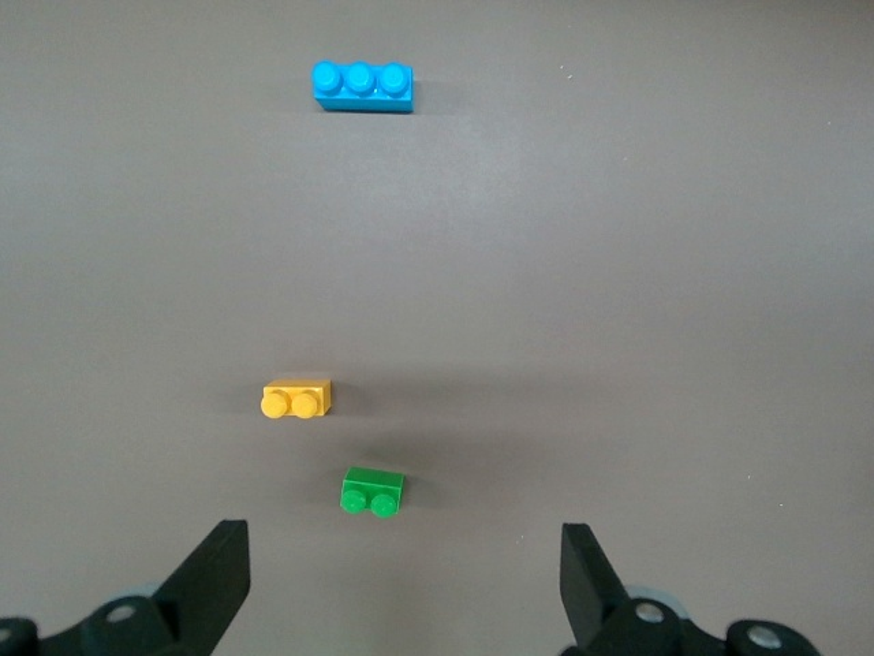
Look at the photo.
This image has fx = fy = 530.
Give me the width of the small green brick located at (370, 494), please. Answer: Around 0.063 m.
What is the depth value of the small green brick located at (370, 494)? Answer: Around 0.552 m.
